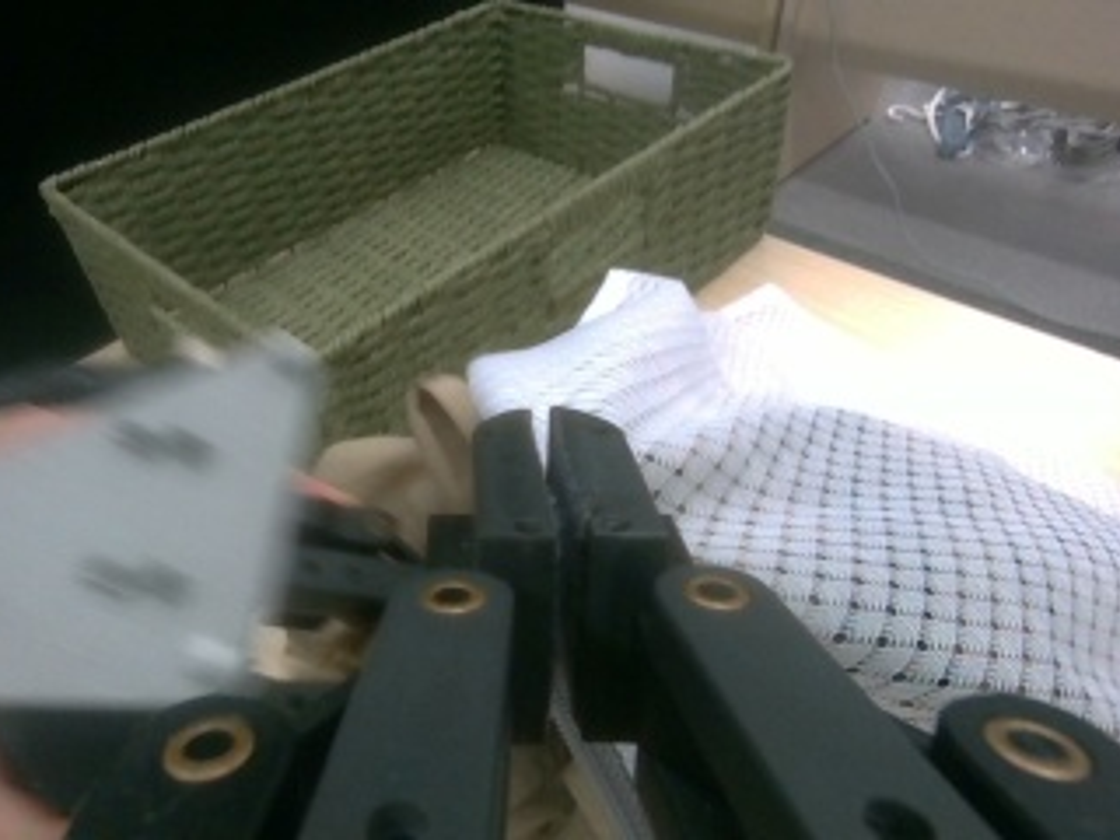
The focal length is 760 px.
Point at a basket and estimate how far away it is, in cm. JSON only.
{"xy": [397, 211], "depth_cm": 58.7}
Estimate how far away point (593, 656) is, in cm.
7.9
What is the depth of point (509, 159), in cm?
62.9
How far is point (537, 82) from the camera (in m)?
0.60
